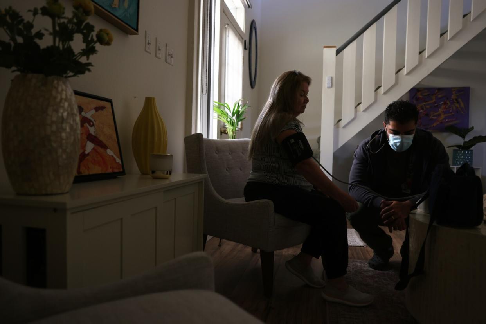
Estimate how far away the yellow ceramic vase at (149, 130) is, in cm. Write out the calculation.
Opposite edges: (150, 96), (149, 174)
True size ≈ 33.3 cm
Size in pixels = sqrt((150 - 149)^2 + (174 - 96)^2) = 78 px
Focal length ≈ 370 px
Depth = focal length * true size / size in pixels = 370 * 33.3 / 78 = 158.0 cm
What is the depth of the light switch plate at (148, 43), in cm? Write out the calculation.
Opposite edges: (147, 31), (147, 52)
True size ≈ 10.8 cm
Size in pixels = 52 - 31 = 21 px
Depth = focal length * true size / size in pixels = 370 * 10.8 / 21 = 190.3 cm
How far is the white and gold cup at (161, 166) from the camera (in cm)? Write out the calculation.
Opposite edges: (161, 153), (161, 179)
True size ≈ 9.3 cm
Size in pixels = 179 - 153 = 26 px
Depth = focal length * true size / size in pixels = 370 * 9.3 / 26 = 132.3 cm
